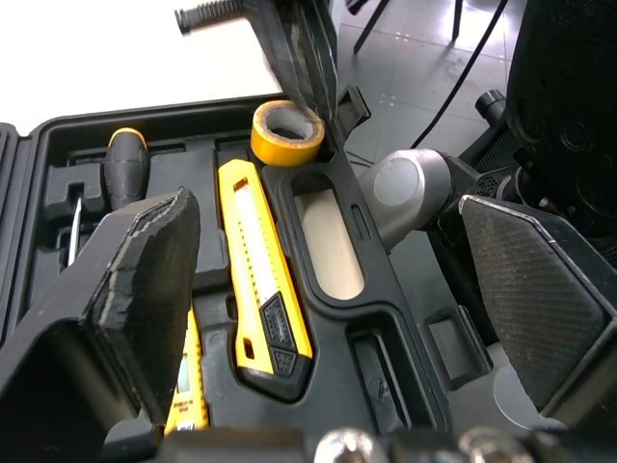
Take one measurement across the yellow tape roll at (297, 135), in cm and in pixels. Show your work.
True size ≈ 4.4 cm
Opposite edges: (252, 128), (322, 140)
Size in the image = √((322 − 252)² + (140 − 128)²) = 71 px
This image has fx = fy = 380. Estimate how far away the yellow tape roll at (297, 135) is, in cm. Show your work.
Depth = focal length × true size / size in the image = 380 × 4.4 / 71 = 23.5 cm
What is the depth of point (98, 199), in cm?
21.5
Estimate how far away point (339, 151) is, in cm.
24.8
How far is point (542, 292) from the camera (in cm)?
6.9
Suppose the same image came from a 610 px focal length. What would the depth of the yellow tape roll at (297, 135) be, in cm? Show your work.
Depth = focal length × true size / size in the image = 610 × 4.4 / 71 = 37.8 cm
